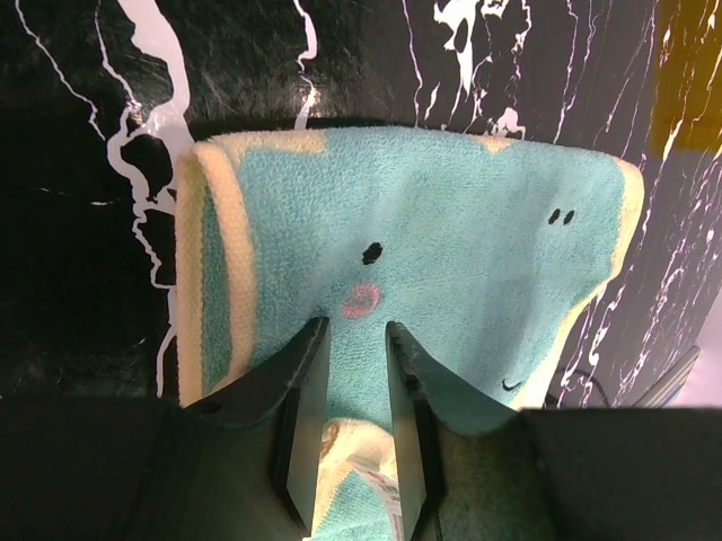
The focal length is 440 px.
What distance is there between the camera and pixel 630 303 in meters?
0.381

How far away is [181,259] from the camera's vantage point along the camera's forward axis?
0.111 metres

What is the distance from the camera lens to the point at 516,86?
0.171 metres

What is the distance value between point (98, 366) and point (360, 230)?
0.268 feet

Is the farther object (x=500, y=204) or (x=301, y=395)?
(x=500, y=204)

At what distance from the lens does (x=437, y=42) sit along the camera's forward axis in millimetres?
139

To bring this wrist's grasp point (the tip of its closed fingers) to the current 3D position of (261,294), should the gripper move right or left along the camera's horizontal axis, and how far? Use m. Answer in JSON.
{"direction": "left", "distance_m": 0.026}

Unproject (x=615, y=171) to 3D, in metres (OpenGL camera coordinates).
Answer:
(0.134, 0.054, -0.230)

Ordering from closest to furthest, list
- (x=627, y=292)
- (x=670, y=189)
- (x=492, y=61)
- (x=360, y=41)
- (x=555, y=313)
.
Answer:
(x=360, y=41) → (x=492, y=61) → (x=555, y=313) → (x=670, y=189) → (x=627, y=292)

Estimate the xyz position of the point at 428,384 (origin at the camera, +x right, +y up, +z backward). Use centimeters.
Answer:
(1.3, -2.2, -8.9)

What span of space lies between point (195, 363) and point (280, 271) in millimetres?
35

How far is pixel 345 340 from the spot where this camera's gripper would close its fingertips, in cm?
1.1

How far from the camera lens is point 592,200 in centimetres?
22.8

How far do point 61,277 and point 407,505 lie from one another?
0.299 feet

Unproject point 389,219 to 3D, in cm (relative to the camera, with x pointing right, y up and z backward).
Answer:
(0.9, 1.8, -14.6)

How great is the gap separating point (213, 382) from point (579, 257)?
20.5 cm

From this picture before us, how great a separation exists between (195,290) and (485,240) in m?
0.121

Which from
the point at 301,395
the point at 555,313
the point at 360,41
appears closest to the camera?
the point at 301,395

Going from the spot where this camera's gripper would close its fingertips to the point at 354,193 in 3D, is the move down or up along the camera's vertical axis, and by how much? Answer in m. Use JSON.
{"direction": "up", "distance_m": 0.043}

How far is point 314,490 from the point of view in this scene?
0.113m

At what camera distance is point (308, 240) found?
12.6 cm

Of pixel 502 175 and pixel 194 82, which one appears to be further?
pixel 502 175

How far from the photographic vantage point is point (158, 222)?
0.353ft

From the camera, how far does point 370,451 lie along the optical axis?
184 millimetres

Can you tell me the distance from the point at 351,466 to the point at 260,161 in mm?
130

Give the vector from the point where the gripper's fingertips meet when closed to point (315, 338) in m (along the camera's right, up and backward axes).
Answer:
(-0.011, 0.002, 0.027)
